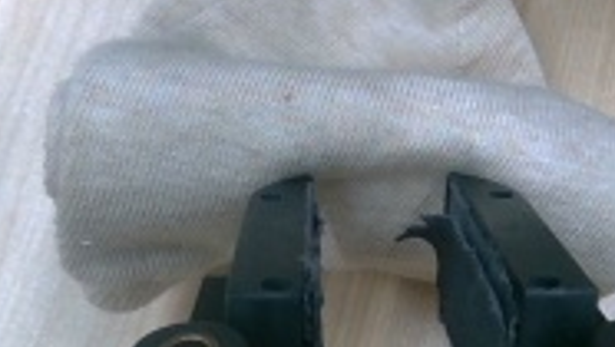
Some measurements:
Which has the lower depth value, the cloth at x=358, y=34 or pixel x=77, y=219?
Pixel x=77, y=219 is nearer the lens.
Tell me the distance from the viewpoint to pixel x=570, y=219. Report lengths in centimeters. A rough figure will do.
Approximately 10 centimeters.
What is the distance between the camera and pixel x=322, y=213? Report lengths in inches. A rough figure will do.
Pixel x=322, y=213 sits about 4 inches away.
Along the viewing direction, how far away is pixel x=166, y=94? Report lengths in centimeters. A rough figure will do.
Depth: 10 centimeters.
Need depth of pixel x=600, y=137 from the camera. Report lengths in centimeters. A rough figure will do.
The camera is 10 centimeters from pixel x=600, y=137.
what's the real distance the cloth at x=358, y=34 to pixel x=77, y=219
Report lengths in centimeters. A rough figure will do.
Straight line: 6 centimeters.
